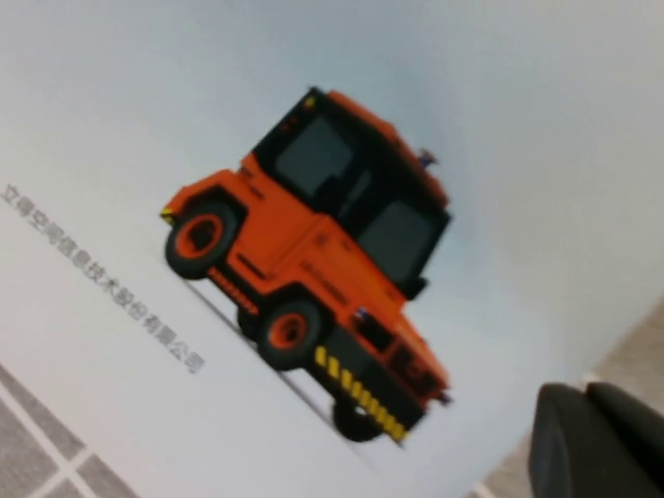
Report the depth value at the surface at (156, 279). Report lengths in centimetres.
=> Approximately 17.2 centimetres
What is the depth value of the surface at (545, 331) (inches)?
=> Approximately 6.6 inches
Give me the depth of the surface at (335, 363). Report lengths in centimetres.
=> Approximately 16.9 centimetres
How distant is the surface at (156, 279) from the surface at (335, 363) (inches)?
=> Approximately 2.1 inches
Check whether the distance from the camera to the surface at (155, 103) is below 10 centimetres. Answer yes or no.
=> No
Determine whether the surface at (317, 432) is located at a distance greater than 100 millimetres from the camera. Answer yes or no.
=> Yes
